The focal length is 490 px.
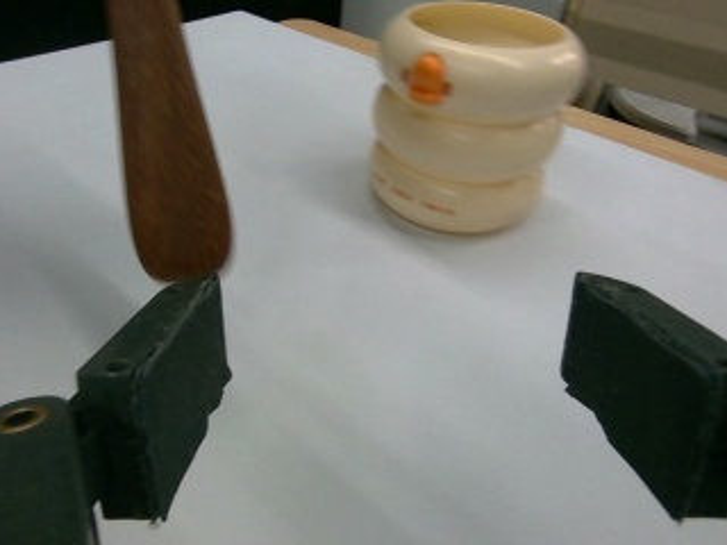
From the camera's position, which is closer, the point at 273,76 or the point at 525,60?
the point at 525,60

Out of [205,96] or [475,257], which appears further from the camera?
[205,96]

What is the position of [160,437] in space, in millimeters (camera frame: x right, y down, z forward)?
(-29, 24, 70)

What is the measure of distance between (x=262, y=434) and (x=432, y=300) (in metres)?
0.10

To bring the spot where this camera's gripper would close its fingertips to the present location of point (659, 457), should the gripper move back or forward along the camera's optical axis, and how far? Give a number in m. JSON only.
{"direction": "back", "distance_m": 0.036}

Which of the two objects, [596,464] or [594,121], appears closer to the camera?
[596,464]

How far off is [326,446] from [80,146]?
0.893 ft

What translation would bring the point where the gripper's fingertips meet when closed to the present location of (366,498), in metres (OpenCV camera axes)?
(-0.005, 0.068, 0.053)

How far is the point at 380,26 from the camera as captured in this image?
1623 millimetres

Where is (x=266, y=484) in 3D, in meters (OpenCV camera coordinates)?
(-0.033, 0.072, 0.167)

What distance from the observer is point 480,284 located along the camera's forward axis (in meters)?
0.25

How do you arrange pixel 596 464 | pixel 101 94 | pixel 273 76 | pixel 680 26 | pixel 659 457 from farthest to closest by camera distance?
pixel 680 26, pixel 273 76, pixel 101 94, pixel 596 464, pixel 659 457

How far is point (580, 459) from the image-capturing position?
182 millimetres

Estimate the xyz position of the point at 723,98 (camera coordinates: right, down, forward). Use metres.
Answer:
(0.849, -0.410, 1.174)

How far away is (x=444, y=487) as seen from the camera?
171 mm

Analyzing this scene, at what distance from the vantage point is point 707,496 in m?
0.07

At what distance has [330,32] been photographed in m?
0.59

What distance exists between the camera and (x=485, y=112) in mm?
227

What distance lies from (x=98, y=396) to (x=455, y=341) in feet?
0.57

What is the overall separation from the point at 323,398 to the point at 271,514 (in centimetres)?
4.8

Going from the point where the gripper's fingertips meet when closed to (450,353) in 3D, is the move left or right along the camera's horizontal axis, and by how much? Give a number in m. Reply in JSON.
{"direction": "right", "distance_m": 0.032}

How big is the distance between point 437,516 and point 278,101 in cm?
33.4

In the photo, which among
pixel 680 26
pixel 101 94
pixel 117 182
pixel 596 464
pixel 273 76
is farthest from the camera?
pixel 680 26

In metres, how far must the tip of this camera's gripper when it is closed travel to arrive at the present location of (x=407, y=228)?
0.17

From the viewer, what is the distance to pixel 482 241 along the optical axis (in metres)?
0.28

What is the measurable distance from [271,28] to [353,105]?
0.683 ft

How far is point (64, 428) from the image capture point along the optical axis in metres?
0.06
